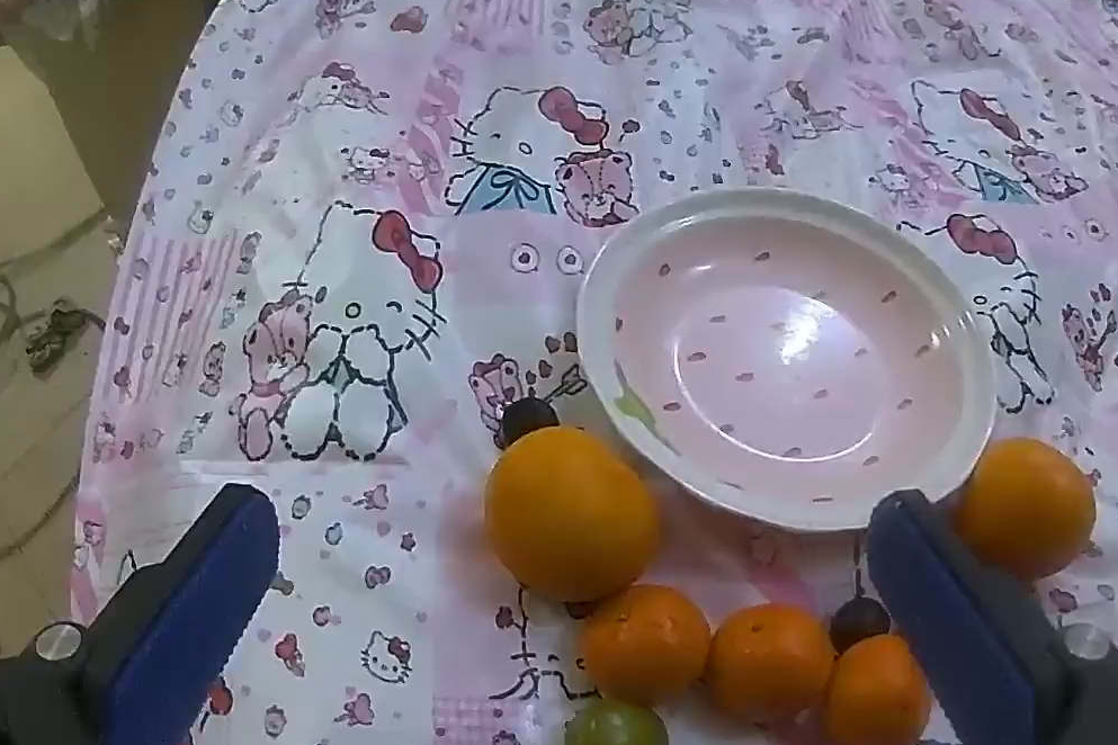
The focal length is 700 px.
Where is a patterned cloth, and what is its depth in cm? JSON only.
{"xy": [500, 52], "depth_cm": 48.3}
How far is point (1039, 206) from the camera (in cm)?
38.3
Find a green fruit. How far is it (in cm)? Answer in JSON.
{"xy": [613, 743], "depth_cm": 18.0}
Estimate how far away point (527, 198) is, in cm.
36.7
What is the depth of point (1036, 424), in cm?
28.0
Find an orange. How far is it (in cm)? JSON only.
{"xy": [569, 514], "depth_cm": 21.5}
